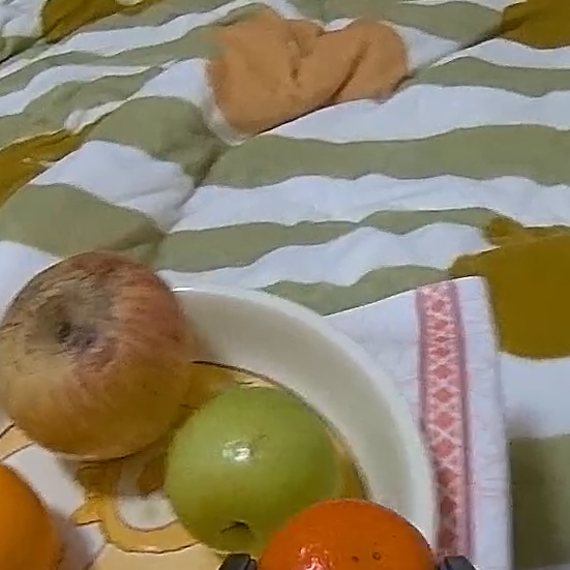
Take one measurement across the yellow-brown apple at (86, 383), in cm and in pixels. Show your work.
Real size ≈ 6.9 cm
Edge pixels: (67, 455), (120, 256)
Size in pixels = √((120 - 67)² + (455 - 256)²) = 206 px
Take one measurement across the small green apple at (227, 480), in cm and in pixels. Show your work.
Real size ≈ 5.3 cm
Edge pixels: (178, 516), (317, 416)
Size in pixels = √((317 - 178)² + (516 - 416)²) = 171 px
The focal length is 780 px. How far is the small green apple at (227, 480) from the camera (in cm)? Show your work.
Distance = focal length · real size / size in pixels = 780 · 5.3 / 171 = 24.2 cm
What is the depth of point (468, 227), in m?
0.565
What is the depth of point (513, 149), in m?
0.677
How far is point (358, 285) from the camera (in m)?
0.524
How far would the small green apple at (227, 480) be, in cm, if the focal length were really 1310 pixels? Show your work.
Distance = focal length · real size / size in pixels = 1310 · 5.3 / 171 = 40.6 cm
